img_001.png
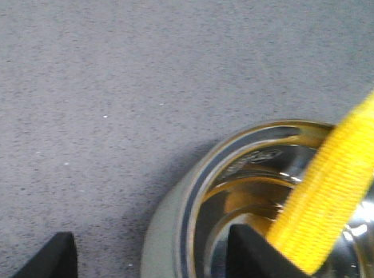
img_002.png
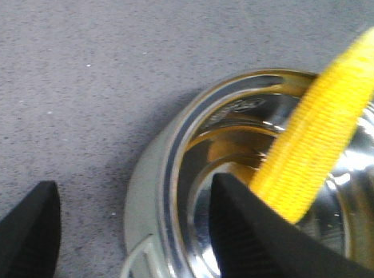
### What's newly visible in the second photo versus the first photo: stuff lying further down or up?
down

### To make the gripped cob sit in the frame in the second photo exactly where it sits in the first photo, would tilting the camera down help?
no

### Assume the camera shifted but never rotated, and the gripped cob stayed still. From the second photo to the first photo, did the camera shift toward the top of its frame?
yes

